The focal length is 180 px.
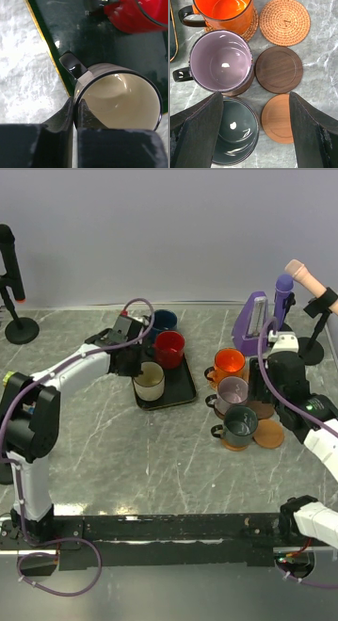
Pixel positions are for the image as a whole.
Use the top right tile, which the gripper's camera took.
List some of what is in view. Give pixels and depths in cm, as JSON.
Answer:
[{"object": "mauve cup", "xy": [220, 59], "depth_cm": 33.1}, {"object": "dark brown coaster", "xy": [279, 69], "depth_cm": 33.4}, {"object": "tan coaster", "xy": [277, 117], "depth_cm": 33.0}, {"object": "grey-green cup", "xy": [235, 131], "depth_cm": 32.5}, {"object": "woven coaster", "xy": [284, 21], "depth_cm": 33.8}]

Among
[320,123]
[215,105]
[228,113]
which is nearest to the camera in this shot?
[320,123]

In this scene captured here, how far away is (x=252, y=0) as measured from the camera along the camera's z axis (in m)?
0.26

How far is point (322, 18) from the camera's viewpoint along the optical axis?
0.34 meters

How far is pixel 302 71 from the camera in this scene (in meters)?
0.33

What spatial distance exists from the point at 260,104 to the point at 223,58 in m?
0.11

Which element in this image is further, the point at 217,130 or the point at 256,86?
the point at 256,86

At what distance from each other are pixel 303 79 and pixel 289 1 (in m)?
0.16

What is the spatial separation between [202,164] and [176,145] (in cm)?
3.7

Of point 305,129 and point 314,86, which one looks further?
point 314,86

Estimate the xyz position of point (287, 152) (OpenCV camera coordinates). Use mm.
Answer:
(61, 125, 332)

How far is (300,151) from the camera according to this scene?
105 mm

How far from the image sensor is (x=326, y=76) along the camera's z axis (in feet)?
1.10

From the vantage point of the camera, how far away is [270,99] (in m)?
0.34

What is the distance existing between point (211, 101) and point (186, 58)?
0.26 metres

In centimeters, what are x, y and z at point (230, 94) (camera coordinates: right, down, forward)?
(-4.3, 2.0, 33.5)

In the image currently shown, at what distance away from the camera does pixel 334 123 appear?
3.26 inches

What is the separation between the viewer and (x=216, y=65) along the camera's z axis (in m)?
0.33
